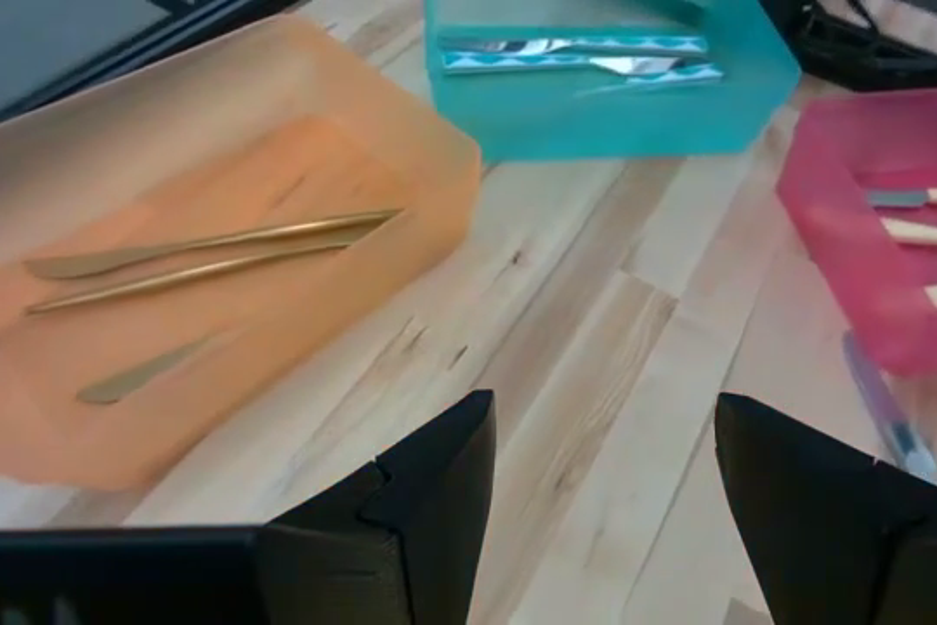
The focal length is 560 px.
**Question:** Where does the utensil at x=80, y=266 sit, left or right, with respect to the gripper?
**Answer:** Left.

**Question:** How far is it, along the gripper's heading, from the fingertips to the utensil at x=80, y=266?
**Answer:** 207 mm.

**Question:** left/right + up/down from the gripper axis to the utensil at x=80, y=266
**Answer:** 278 mm to the left, 24 mm down.

